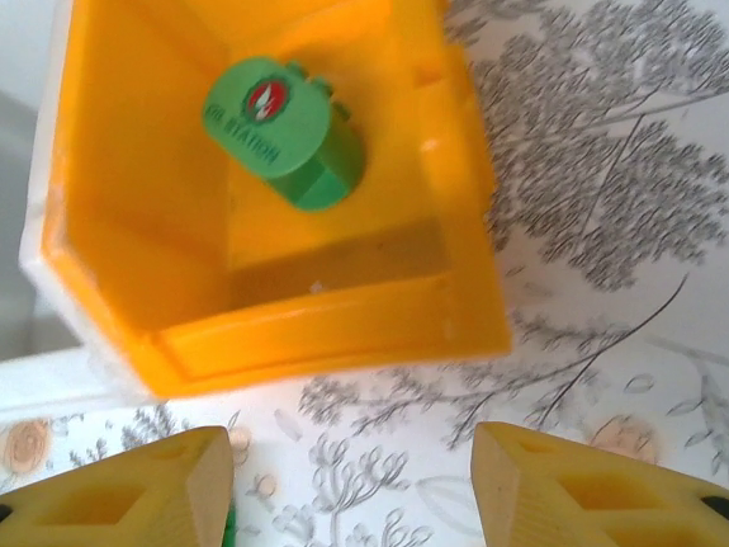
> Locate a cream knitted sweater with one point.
not visible
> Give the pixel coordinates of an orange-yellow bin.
(141,232)
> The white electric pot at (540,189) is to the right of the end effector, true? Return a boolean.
white electric pot not found
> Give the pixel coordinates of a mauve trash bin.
can't see any mauve trash bin
